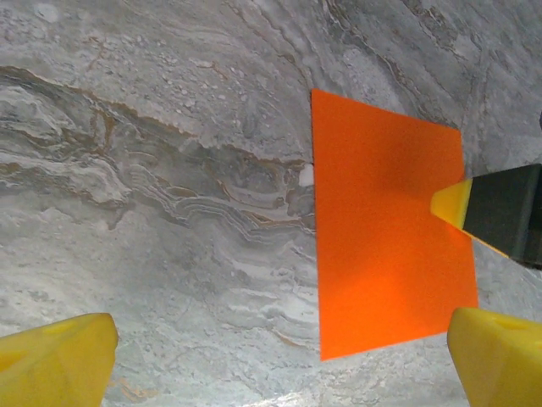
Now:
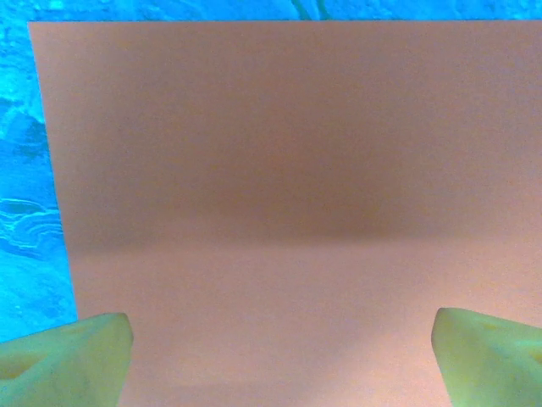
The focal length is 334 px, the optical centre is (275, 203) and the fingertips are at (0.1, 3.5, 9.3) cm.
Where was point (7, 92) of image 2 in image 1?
[190, 129]
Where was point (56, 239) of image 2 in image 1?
[200, 215]
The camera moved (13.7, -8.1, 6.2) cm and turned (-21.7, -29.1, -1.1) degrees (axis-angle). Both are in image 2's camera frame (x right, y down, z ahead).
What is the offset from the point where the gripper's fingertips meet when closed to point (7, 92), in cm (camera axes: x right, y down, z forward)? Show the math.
In image 1: (190, 129)
Lens distortion: small
Corrected for the turn = (190, 129) rotated by (21.7, 29.1, 1.1) degrees = (369, -27)
Parallax in x = 369 - 7 = 362 px
Pixels from centre = 369 - 275 = 94 px
Depth = (focal length * move right - pixels from centre * move ahead) / parallax = (334 * 13.7 - 94 * 6.2) / 362 = (4575.8 - 582.8) / 362 = 3993 / 362 = 11.0 cm
Right of the camera ~ -9.0 cm
Down from the camera ~ -3.7 cm
From the fingertips = (right, down, depth) - fingertips = (-9.0, -3.7, 11.0) - (0.1, 3.5, 9.3) = (-9.1, -7.2, 1.7) cm
Is that point where the fingertips would close? no
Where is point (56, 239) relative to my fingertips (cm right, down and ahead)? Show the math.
In image 1: (200, 215)
Lens distortion: small
Corrected for the turn = (200, 215) rotated by (21.7, 29.1, 1.1) degrees = (378, 80)
Parallax in x = 378 - 56 = 322 px
Pixels from centre = 378 - 275 = 103 px
Depth = (focal length * move right - pixels from centre * move ahead) / parallax = (334 * 13.7 - 103 * 6.2) / 322 = (4575.8 - 638.6) / 322 = 3937.2 / 322 = 12.2 cm
Right of the camera = (x - centre x) * depth / focal length = (56 - 275) * 12.2 / 334 = -8.0 cm
Down from the camera = (y - centre y) * depth / focal length = (239 - 203) * 12.2 / 334 = 1.3 cm
From the fingertips = (right, down, depth) - fingertips = (-8.0, 1.3, 12.2) - (0.1, 3.5, 9.3) = (-8.1, -2.2, 2.9) cm
Is that point where the fingertips would close? no
